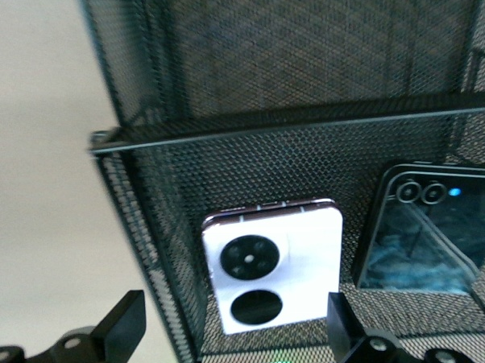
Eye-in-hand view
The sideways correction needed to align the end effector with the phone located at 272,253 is 1.8 centimetres to the right.
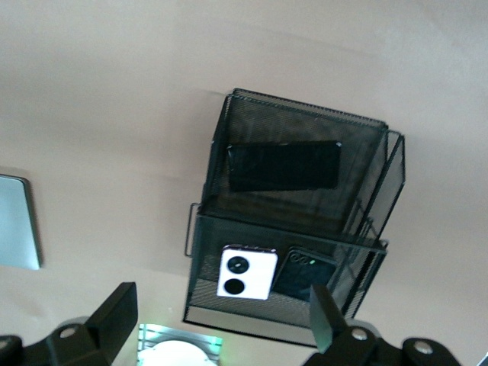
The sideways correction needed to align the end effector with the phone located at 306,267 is 9.8 centimetres to the right.
